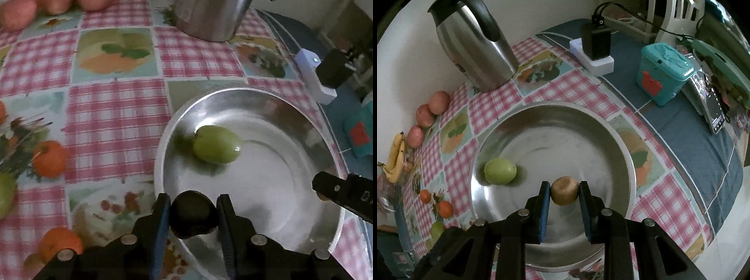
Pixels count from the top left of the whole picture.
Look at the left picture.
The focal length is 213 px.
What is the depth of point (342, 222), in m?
0.194
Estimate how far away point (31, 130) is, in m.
0.191
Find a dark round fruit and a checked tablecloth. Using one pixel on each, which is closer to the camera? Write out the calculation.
Dark round fruit: pixel (193, 219), depth ~ 10.6 cm
Checked tablecloth: pixel (114, 121), depth ~ 22.1 cm
Depths: 10.6 < 22.1
Answer: dark round fruit
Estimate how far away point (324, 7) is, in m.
0.432
